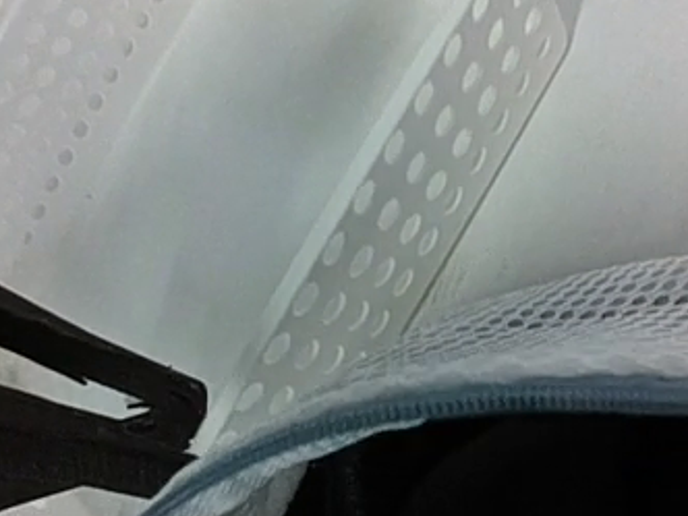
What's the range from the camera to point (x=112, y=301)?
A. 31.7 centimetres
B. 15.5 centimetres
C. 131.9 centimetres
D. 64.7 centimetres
A.
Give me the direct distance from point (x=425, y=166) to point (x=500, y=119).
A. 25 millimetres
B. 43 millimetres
B.
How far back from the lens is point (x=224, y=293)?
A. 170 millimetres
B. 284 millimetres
B.
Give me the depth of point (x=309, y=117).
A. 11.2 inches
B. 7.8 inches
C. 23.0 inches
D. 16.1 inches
A.
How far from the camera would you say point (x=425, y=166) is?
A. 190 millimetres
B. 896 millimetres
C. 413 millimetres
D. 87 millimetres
A.
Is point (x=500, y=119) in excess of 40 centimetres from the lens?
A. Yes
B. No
B.
